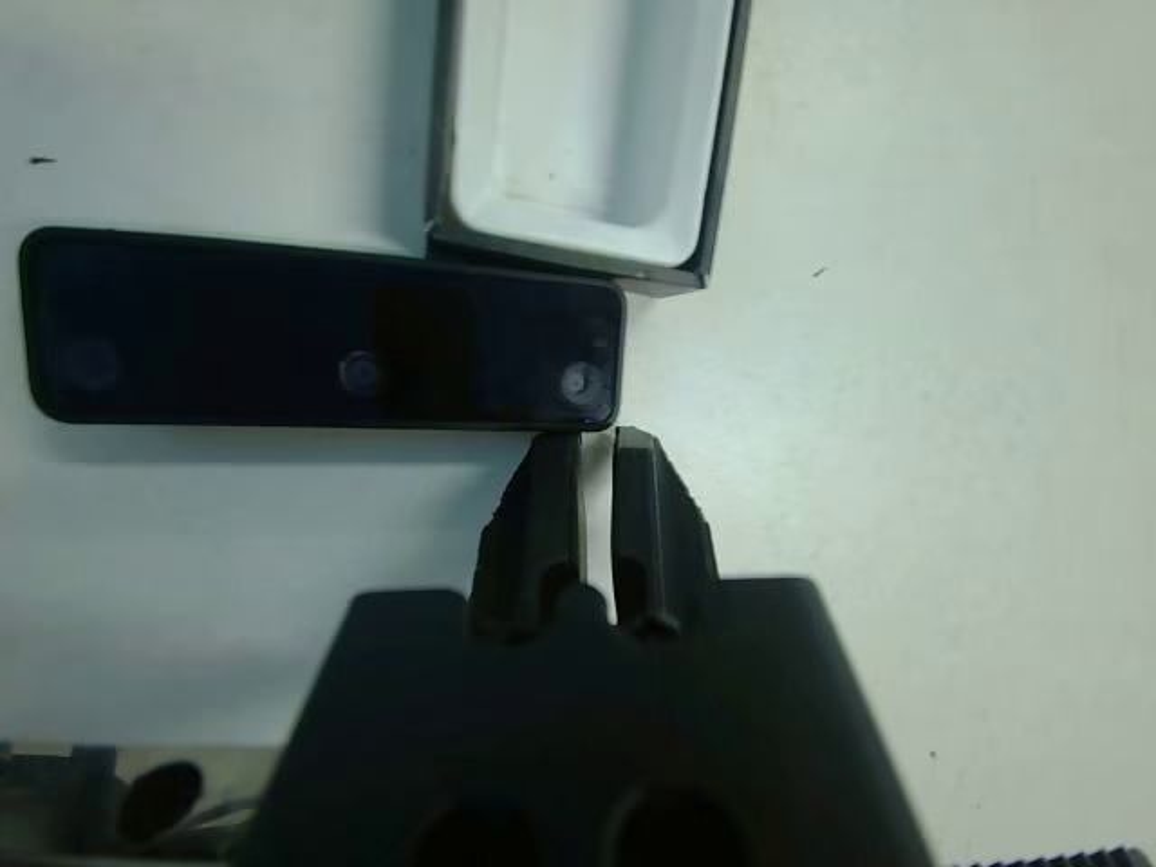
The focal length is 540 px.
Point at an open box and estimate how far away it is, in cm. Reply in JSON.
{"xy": [582, 127], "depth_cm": 9.4}
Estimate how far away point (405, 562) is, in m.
0.106
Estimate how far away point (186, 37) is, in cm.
7.9
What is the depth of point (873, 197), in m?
0.115
